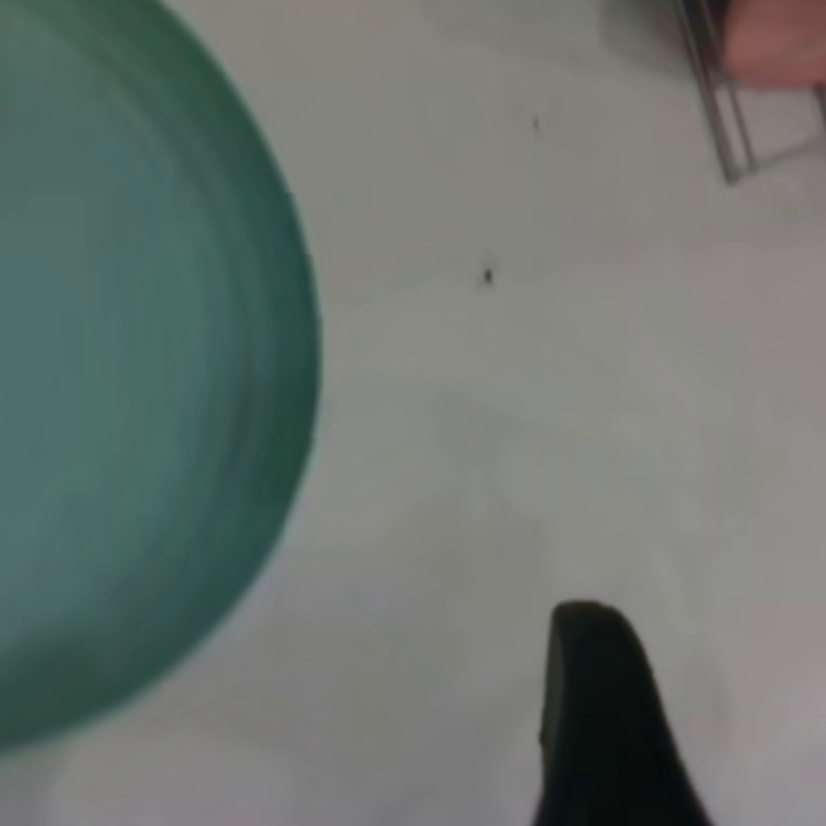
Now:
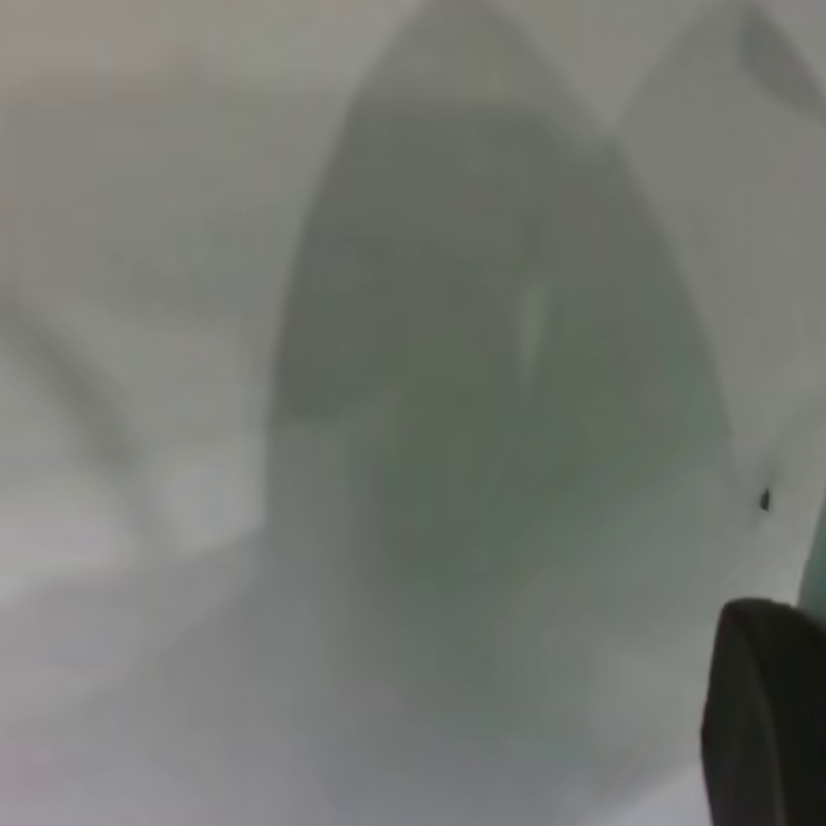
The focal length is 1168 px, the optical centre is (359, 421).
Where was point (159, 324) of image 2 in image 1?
[104, 145]
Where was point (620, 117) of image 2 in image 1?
[373, 59]
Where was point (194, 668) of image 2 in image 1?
[140, 311]
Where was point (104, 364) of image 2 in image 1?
[78, 161]
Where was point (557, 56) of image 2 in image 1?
[324, 27]
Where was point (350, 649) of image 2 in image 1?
[228, 317]
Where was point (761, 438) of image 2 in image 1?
[511, 247]
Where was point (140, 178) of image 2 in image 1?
[87, 78]
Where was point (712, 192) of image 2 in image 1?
[448, 102]
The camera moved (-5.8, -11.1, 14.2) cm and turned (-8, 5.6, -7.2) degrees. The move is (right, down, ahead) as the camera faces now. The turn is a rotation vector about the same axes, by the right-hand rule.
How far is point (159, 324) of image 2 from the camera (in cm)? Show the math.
Same point in image 1: (104, 145)
Lens distortion: small
With the camera's turn undone = (104, 145) rotated by (8, -5.6, 7.2) degrees = (17, -84)
Parallax in y = -84 - 324 = -408 px
Pixels from centre = -84 - 421 = -505 px
Depth = (focal length * move down - pixels from centre * move ahead) / parallax = (1168 * (-11.1) - (-505) * 14.2) / (-408) = (-12964.8 - (-7171)) / (-408) = -5793.8 / (-408) = 14.2 cm
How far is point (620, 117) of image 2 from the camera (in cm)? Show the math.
Same point in image 1: (373, 59)
Lens distortion: small
With the camera's turn undone = (373, 59) rotated by (8, -5.6, 7.2) degrees = (315, -132)
Parallax in x = 315 - 620 = -305 px
Pixels from centre = 315 - 359 = -44 px
Depth = (focal length * move right - pixels from centre * move ahead) / parallax = (1168 * (-5.8) - (-44) * 14.2) / (-305) = (-6774.4 - (-624.8)) / (-305) = -6149.6 / (-305) = 20.2 cm
